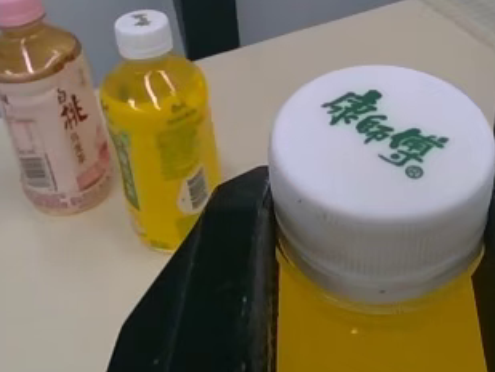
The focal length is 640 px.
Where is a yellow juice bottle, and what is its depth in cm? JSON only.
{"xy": [156, 105], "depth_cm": 34.6}
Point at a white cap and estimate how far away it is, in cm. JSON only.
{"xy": [383, 153], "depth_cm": 8.1}
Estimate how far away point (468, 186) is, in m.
0.08
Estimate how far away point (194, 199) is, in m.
0.39
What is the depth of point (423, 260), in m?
0.08
